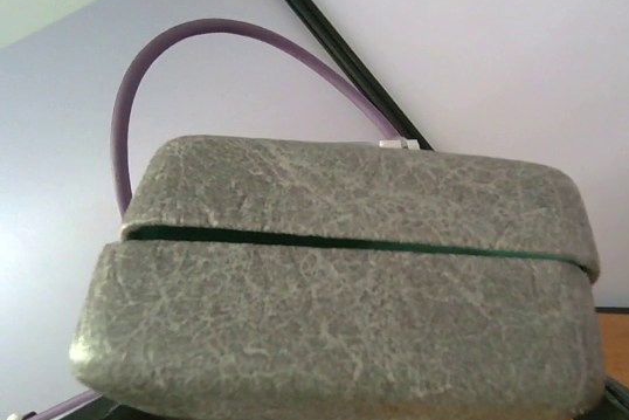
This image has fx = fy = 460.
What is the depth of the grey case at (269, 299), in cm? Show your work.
Real span ≈ 6.7 cm
Edge pixels: (92, 283), (597, 330)
Span in pixels = √((597 − 92)² + (330 − 283)²) = 507 px
Depth = focal length × real span ÷ span in pixels = 460 × 6.7 ÷ 507 = 6.1 cm
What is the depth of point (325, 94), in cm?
82.5
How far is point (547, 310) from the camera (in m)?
0.062
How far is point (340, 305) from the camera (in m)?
0.061
